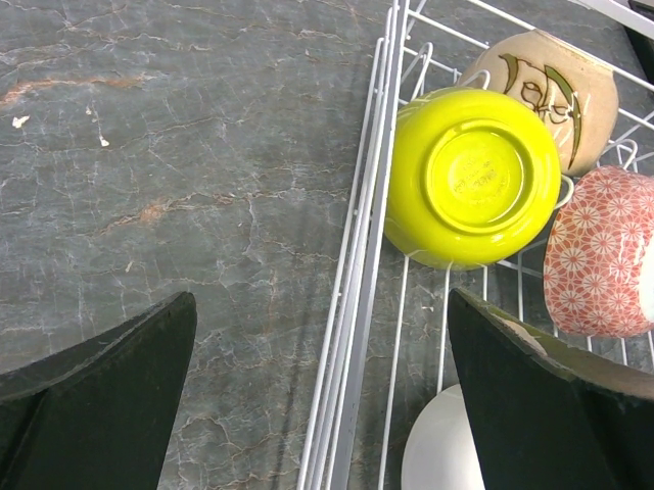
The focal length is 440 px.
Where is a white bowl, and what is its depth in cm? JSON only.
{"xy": [440, 459], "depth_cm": 21.1}
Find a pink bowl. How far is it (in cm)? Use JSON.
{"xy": [629, 259], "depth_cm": 24.2}
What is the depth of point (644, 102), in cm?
50.8
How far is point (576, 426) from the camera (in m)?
0.073
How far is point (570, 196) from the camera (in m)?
0.261
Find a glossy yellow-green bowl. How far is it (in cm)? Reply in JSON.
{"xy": [473, 191], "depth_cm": 22.9}
